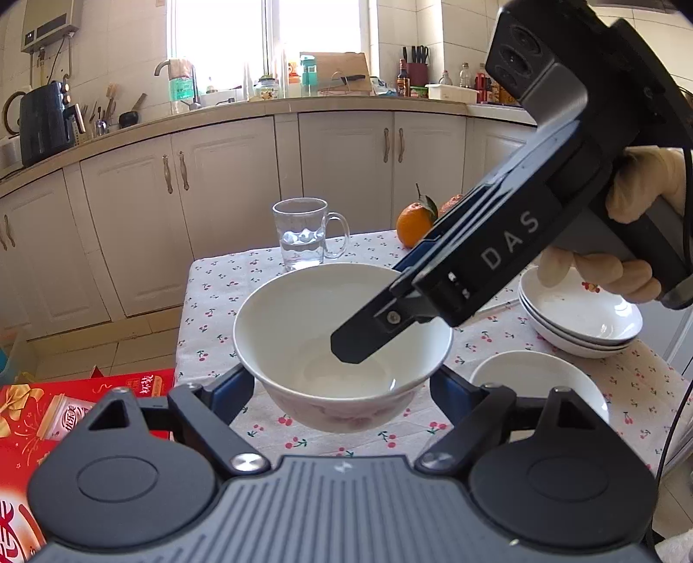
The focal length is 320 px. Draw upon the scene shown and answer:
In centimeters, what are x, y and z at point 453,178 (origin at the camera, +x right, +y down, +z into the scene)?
(51.3, -52.4, 137.3)

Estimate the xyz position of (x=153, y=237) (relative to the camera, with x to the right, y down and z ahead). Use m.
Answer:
(-0.716, -0.203, 1.058)

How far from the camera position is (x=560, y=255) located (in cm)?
11.4

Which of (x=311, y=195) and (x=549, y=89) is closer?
(x=549, y=89)

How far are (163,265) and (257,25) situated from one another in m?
1.324

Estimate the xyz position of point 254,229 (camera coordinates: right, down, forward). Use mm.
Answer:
(-340, -238, 1197)

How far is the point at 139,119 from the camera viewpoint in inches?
46.03

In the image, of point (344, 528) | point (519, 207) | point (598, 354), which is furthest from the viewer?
point (598, 354)

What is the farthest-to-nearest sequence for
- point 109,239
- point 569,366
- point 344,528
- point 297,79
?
1. point 297,79
2. point 109,239
3. point 569,366
4. point 344,528

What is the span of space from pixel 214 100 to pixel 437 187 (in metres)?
1.149

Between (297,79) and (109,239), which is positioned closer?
(109,239)

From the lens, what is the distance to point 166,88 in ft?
3.787

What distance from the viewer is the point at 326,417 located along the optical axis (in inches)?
4.68

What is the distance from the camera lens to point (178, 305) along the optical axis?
48.48 inches

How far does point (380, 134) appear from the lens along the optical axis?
3.824ft

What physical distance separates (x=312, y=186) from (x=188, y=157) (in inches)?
18.99

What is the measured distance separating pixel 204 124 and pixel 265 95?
1.697 ft

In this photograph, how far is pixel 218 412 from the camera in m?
0.105

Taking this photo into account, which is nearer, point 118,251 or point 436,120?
point 118,251

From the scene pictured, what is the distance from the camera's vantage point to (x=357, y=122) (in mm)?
1112

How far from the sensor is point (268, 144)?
3.448 feet

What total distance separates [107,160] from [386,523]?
1268 mm

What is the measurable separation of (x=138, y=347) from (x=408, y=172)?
1.378 meters
